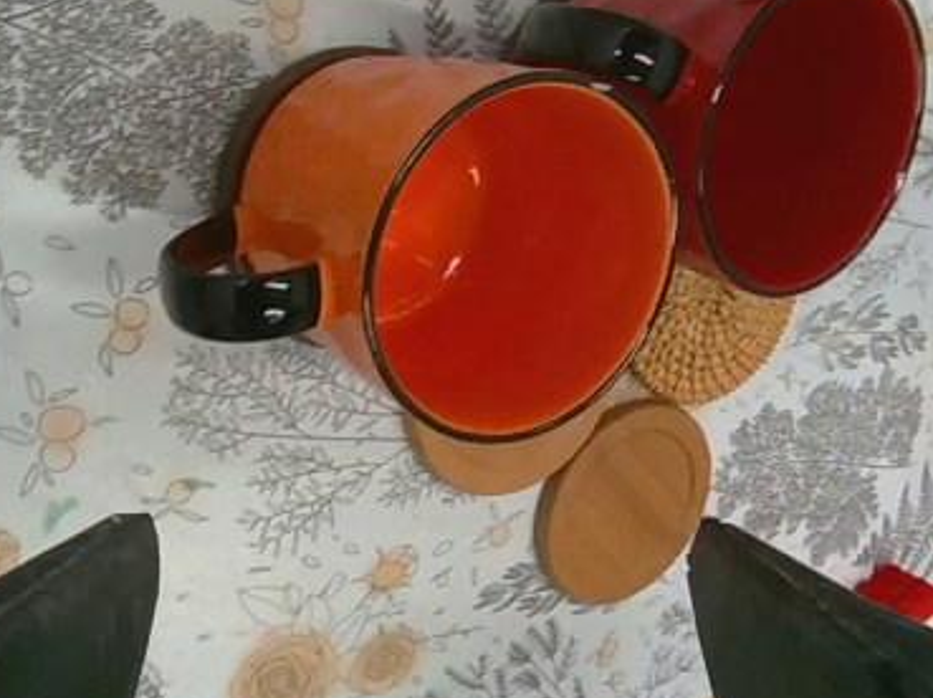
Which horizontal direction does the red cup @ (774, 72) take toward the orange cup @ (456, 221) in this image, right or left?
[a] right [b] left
b
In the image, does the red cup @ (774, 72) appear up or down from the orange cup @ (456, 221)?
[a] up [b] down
a
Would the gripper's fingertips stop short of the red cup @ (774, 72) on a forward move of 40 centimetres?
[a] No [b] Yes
a
